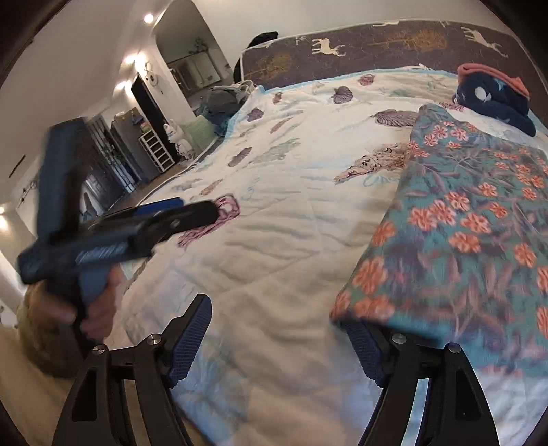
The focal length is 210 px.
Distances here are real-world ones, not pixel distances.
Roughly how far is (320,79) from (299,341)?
1246 mm

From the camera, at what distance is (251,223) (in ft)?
0.65

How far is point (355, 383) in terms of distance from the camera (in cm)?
7.9

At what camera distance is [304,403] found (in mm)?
82

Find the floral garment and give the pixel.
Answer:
[473,233]

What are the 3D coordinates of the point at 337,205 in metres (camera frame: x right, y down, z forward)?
(0.052, -0.030, 0.170)

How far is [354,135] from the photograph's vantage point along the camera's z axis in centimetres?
26.4

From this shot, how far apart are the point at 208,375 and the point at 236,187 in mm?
240

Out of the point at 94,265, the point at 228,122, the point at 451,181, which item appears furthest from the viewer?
the point at 228,122

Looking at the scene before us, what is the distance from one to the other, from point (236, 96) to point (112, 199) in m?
4.00

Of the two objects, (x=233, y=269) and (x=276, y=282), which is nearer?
(x=276, y=282)

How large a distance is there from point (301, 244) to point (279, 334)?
68 mm

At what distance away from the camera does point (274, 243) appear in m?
0.17

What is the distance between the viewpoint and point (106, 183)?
3.26 meters

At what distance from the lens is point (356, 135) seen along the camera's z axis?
10.35 inches

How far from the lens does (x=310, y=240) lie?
15.4cm

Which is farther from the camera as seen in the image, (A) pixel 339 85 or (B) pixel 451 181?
(A) pixel 339 85

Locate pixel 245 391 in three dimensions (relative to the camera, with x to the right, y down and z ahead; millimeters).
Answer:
(-17, 86, 99)
